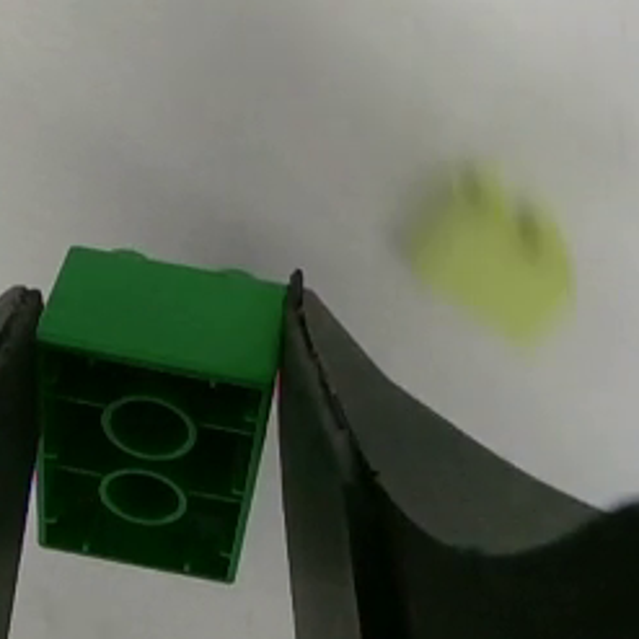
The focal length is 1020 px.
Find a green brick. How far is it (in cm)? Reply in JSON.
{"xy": [156, 350], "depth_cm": 12.4}
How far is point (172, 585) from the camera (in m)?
0.296
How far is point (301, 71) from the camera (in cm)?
23.9
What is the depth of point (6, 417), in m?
0.115
